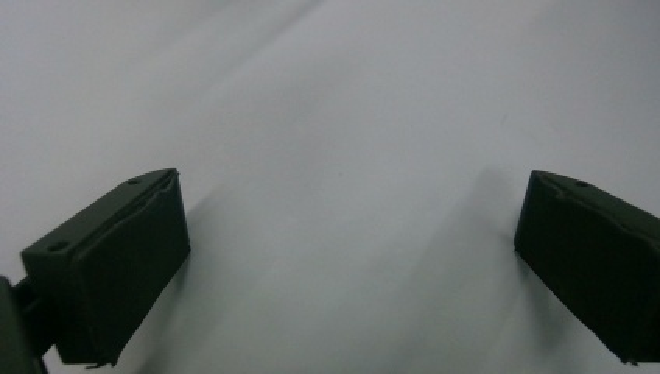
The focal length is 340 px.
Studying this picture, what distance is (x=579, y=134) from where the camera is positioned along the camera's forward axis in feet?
0.373

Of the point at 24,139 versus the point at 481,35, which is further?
the point at 481,35

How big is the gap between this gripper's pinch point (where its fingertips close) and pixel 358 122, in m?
0.024

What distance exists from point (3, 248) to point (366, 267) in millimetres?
104

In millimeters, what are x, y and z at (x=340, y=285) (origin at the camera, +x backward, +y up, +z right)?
(-94, -27, 3)

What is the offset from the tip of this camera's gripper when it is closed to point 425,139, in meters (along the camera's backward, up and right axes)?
(-0.001, 0.018, 0.022)

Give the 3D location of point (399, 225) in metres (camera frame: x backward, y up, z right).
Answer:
(-0.101, -0.011, 0.021)

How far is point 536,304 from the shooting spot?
3.65 inches

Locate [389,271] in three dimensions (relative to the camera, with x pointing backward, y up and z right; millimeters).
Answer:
(-96, -24, 17)

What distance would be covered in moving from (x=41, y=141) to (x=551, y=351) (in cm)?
16.5

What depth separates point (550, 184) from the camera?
2.98 inches

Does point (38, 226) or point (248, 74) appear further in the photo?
point (248, 74)

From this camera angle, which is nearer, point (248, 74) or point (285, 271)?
point (285, 271)

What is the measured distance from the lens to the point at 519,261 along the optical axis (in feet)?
0.319

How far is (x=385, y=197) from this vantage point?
0.342ft

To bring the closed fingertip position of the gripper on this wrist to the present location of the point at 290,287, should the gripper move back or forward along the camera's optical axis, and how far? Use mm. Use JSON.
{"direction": "back", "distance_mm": 18}

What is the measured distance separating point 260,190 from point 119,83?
6.7 centimetres

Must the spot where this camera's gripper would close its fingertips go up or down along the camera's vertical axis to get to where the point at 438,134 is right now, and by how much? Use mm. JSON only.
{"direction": "up", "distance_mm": 20}

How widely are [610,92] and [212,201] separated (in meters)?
0.144

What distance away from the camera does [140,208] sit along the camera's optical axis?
6.8 centimetres

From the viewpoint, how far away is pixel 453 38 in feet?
0.426

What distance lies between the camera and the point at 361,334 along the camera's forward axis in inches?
3.51

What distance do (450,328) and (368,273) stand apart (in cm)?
2.6

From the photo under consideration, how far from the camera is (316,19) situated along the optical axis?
0.133 metres

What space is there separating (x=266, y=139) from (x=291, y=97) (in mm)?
18
